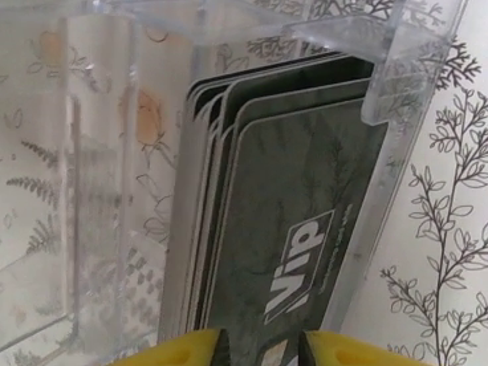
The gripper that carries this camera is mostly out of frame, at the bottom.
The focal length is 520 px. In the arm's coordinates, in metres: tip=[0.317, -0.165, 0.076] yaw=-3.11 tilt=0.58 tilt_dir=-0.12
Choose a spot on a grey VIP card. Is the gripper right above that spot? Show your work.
Grey VIP card: at (289, 204)
Where the gripper would land: (377, 229)
Offset right in the image: about -0.007 m
Offset up in the image: about 0.019 m
Image right, in the arm's axes = (cos(yaw), sin(yaw)) = (cos(-3.11), sin(-3.11)) = (-1.000, -0.032)
Image up, in the arm's axes = (-sin(yaw), cos(yaw)) = (0.032, -1.000)
Move = offset right * image right + offset up * image up = -0.007 * (-1.000, -0.032) + 0.019 * (0.032, -1.000) = (0.008, -0.019) m
Target = tip + move = (0.317, -0.165) + (0.008, -0.019) = (0.325, -0.184) m
Distance to move = sqrt(0.008^2 + (-0.019)^2) = 0.021 m
Lined up (within 0.02 m)? 0.021 >= 0.02, so no
